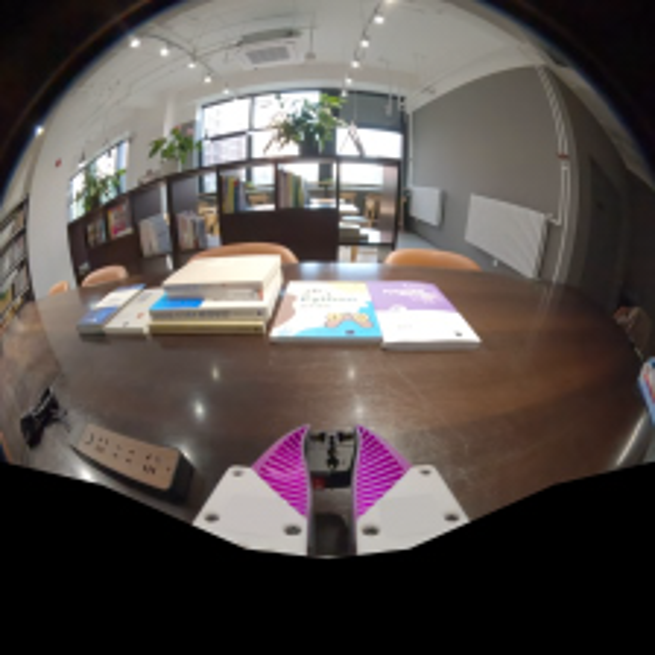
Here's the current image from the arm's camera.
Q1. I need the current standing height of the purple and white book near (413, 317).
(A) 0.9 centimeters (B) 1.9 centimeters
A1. B

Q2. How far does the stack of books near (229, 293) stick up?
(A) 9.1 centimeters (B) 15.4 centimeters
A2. A

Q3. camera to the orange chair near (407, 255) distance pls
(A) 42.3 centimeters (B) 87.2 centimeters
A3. B

